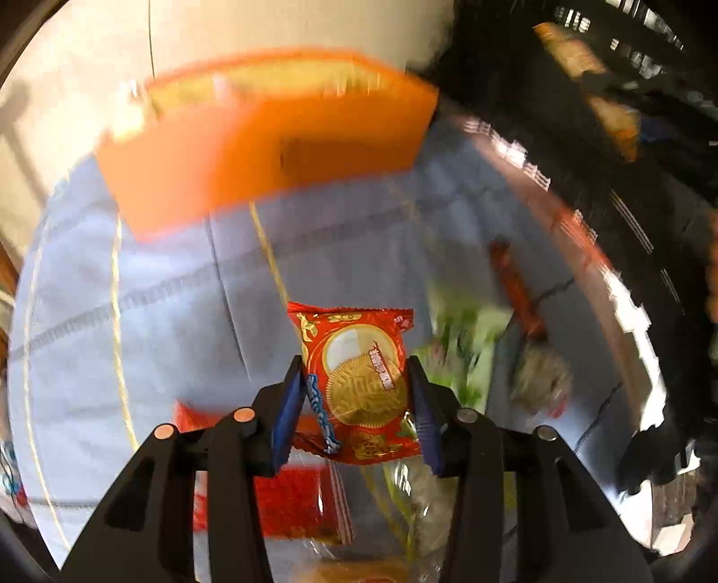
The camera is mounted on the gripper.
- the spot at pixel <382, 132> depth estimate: 22.6 cm
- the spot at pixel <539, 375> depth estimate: 17.8 cm
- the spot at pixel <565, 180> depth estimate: 26.4 cm
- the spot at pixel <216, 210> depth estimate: 21.6 cm
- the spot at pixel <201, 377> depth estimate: 14.7 cm
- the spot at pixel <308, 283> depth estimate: 19.4 cm
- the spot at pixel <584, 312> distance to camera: 22.9 cm
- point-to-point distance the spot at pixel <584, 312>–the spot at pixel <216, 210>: 39.1 cm
